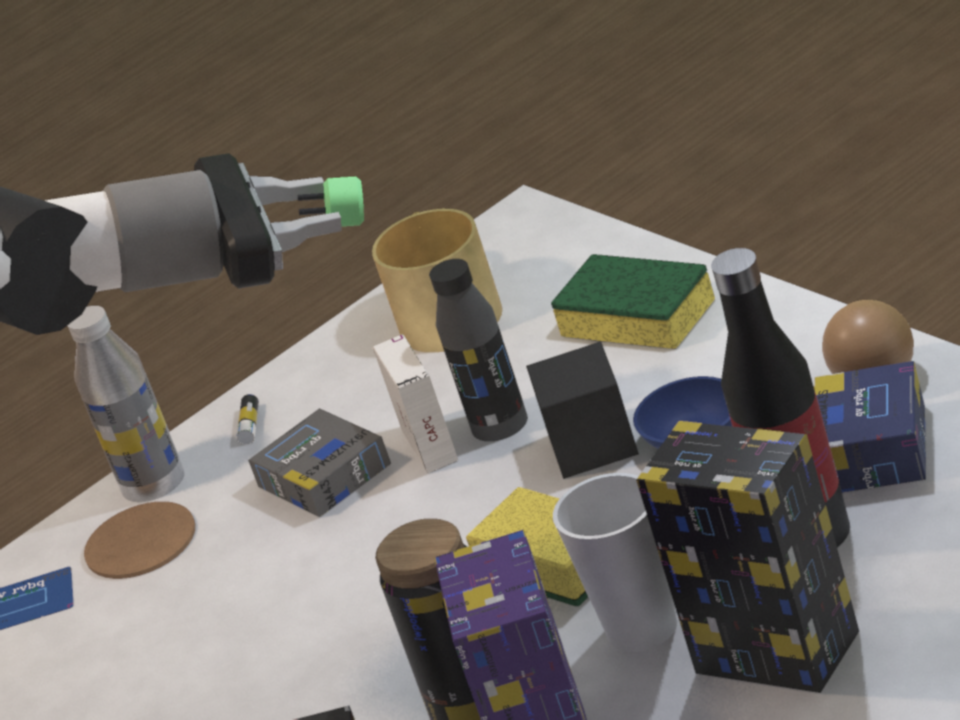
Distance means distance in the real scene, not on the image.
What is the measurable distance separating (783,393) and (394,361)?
1.249 feet

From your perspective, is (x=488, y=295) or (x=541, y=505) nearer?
(x=541, y=505)

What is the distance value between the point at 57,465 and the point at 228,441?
4.288 feet

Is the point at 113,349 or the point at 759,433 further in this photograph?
the point at 113,349

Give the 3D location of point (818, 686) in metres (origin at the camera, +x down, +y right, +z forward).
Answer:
(0.212, 0.220, 2.120)

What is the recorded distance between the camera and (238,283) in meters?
2.142

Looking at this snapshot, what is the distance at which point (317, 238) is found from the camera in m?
4.107

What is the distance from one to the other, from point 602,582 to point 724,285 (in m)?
0.215

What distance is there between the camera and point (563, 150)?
4.120 m

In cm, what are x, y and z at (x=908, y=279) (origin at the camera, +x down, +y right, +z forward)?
(-9.1, 48.3, 367.0)

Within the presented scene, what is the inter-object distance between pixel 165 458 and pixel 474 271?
11.17 inches

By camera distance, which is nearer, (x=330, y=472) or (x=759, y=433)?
(x=759, y=433)

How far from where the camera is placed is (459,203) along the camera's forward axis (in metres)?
4.082

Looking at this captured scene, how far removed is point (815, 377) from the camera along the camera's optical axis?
2.344 metres

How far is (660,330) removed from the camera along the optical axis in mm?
2493

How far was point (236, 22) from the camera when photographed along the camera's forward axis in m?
4.678

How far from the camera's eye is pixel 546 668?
202.8cm
